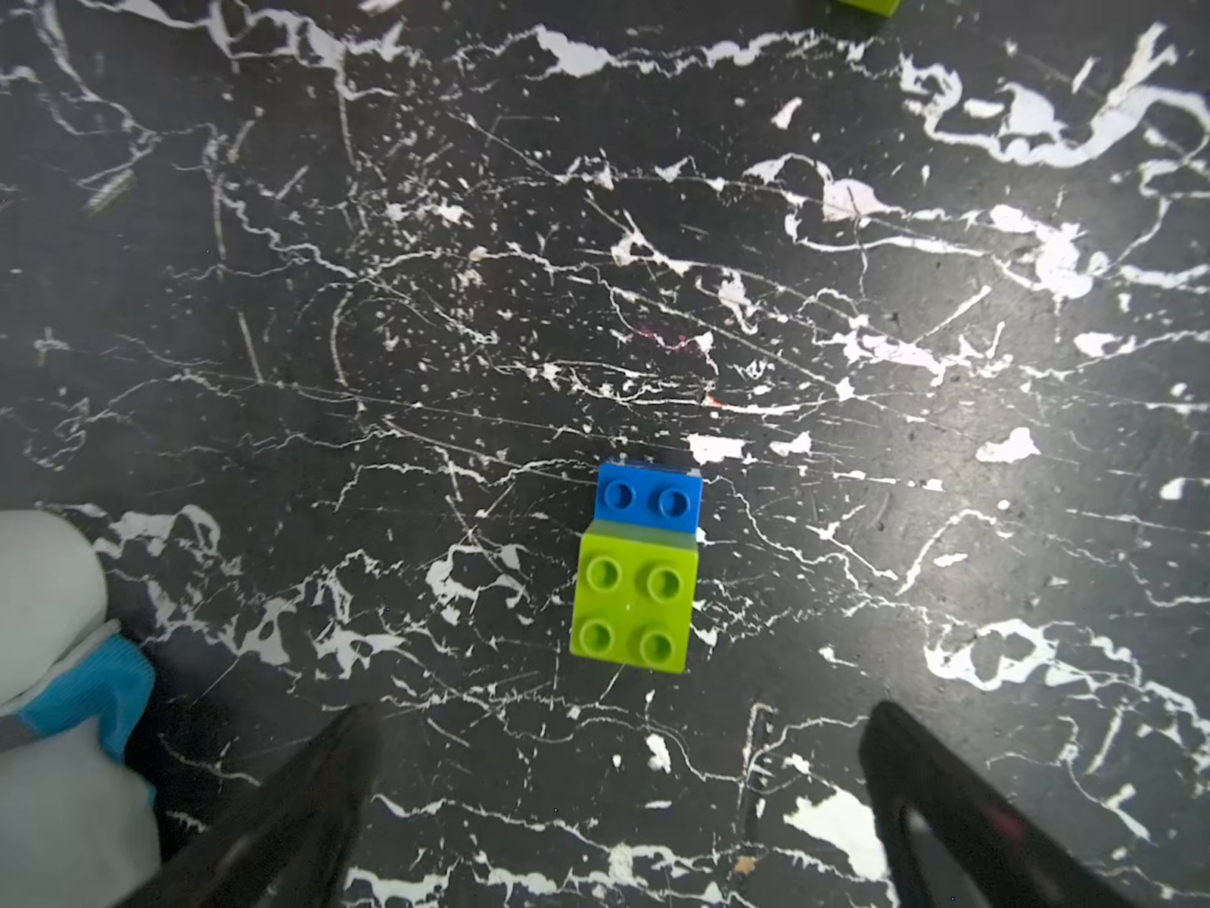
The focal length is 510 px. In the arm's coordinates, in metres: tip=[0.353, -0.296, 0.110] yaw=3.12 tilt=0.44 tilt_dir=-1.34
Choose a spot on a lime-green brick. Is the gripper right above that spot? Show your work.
Lime-green brick: pixel (639, 563)
Spot straight below the gripper: (643, 645)
Error right in the picture ~ -0.001 m
Error up in the picture ~ 0.020 m
Picture right, in the arm's axes = (cos(yaw), sin(yaw)) = (cos(3.12), sin(3.12)) = (-1.000, 0.022)
Picture up, in the arm's axes = (-sin(yaw), cos(yaw)) = (-0.022, -1.000)
Move = error right * picture right + error up * picture up = -0.001 * (-1.000, 0.022) + 0.020 * (-0.022, -1.000) = (0.001, -0.020) m
Goal = tip + move = (0.353, -0.296) + (0.001, -0.020) = (0.354, -0.316) m
Length of the move = sqrt(0.001**2 + (-0.020)**2) = 0.02002 m
Lined up (within 0.02 m)? 0.02002 >= 0.02, so no
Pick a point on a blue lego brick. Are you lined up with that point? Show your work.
Blue lego brick: pixel (649, 497)
Spot straight below the gripper: (643, 645)
Error right in the picture ~ 0.000 m
Error up in the picture ~ 0.034 m
Picture right, in the arm's axes = (cos(yaw), sin(yaw)) = (cos(3.12), sin(3.12)) = (-1.000, 0.022)
Picture up, in the arm's axes = (-sin(yaw), cos(yaw)) = (-0.022, -1.000)
Move = error right * picture right + error up * picture up = 0.000 * (-1.000, 0.022) + 0.034 * (-0.022, -1.000) = (-0.001, -0.034) m
Goal = tip + move = (0.353, -0.296) + (-0.001, -0.034) = (0.352, -0.330) m
Length of the move = sqrt((-0.001)**2 + (-0.034)**2) = 0.034 m
Lined up (within 0.02 m)? 0.034 >= 0.02, so no
